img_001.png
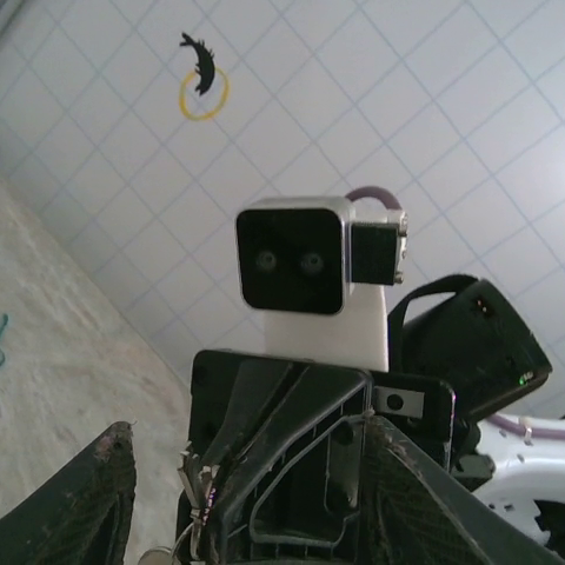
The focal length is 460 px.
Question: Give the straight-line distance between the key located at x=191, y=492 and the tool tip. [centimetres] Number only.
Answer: 2.3

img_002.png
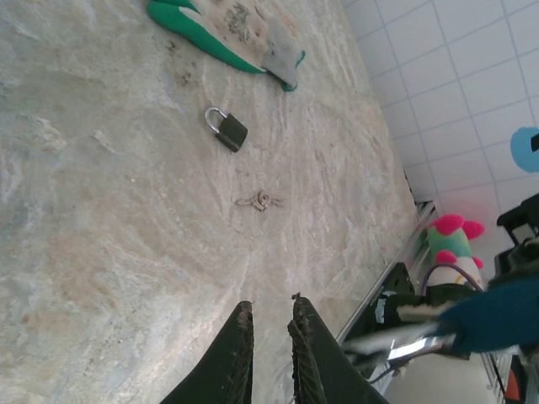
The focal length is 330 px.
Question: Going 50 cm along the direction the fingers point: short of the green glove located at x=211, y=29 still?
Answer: nope

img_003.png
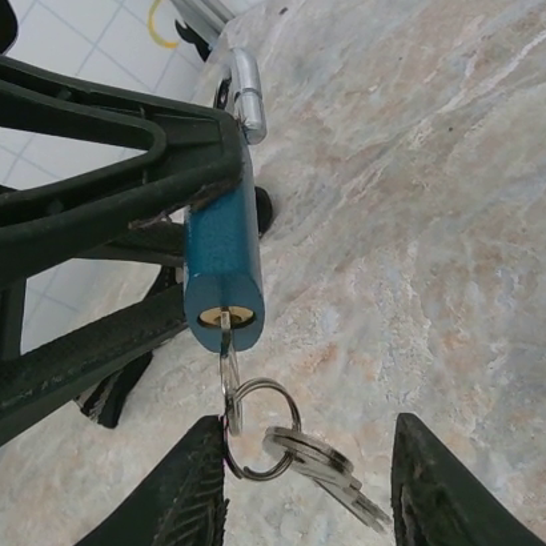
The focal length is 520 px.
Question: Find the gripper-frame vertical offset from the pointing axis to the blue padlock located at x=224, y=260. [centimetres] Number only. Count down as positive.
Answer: -3.3

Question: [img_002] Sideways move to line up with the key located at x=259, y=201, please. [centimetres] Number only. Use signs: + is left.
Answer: 1.2

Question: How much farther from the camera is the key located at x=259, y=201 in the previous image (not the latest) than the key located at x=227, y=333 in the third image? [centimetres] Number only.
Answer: 27.3

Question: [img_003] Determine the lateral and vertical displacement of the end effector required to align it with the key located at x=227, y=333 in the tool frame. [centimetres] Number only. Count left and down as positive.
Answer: [1.6, -1.6]

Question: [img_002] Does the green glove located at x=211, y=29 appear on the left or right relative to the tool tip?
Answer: left

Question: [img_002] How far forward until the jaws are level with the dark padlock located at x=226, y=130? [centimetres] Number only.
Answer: 27.0

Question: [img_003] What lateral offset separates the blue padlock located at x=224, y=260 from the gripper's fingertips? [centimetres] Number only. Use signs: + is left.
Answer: 1.4

